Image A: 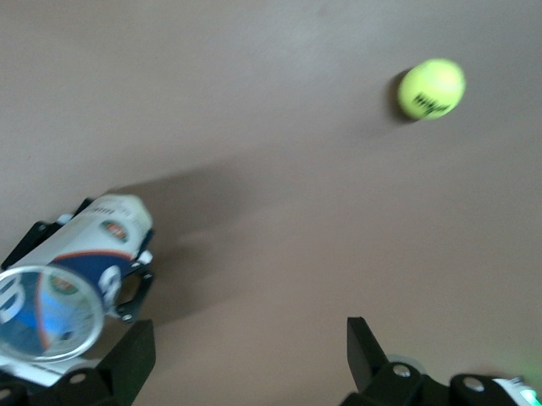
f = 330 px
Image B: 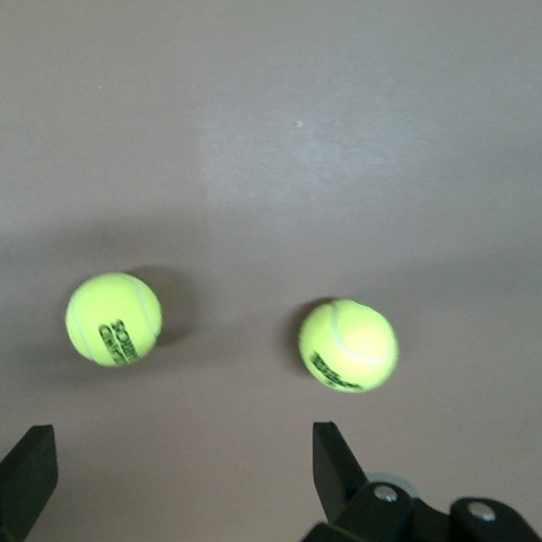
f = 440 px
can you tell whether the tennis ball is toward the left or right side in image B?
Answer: Left.
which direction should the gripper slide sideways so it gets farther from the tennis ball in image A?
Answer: Left.
